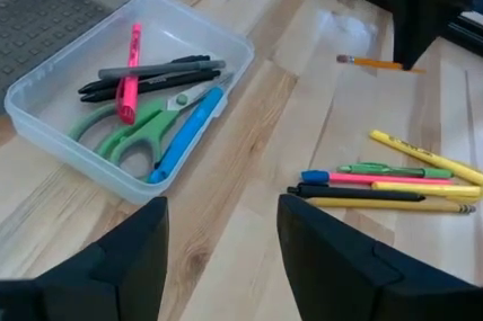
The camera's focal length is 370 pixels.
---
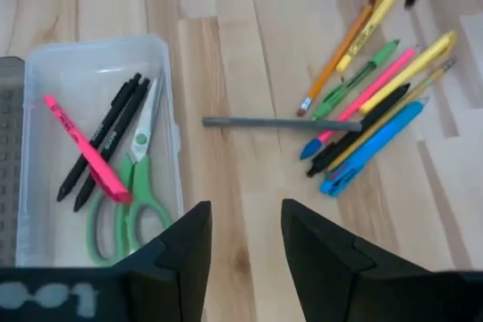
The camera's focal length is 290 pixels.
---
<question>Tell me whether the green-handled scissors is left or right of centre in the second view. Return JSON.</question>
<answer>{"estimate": "left"}</answer>
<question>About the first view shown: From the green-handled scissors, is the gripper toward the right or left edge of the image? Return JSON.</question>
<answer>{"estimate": "right"}</answer>
